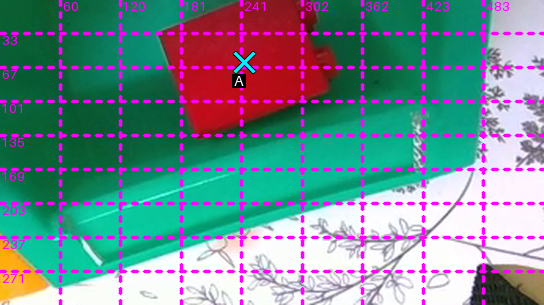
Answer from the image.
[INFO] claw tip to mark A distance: 8.2 cm.
